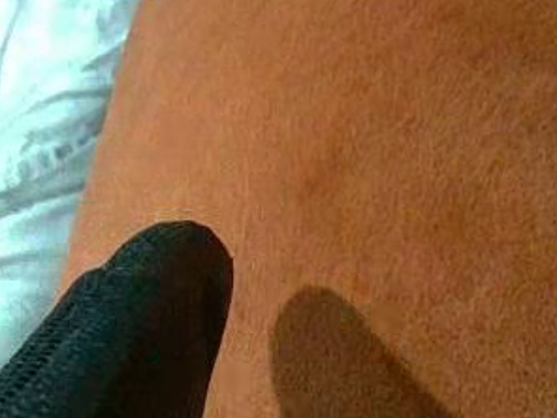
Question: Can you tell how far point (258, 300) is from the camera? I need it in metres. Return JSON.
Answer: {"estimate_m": 0.132}

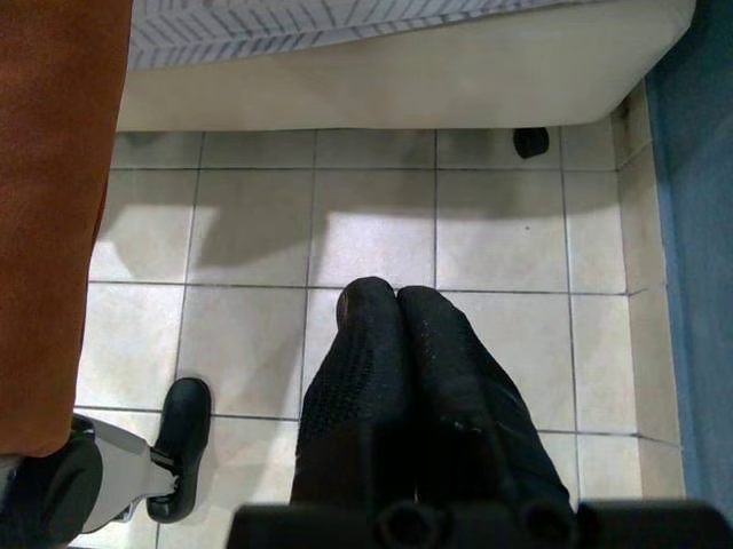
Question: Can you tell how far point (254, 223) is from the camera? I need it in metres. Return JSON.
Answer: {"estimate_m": 0.705}

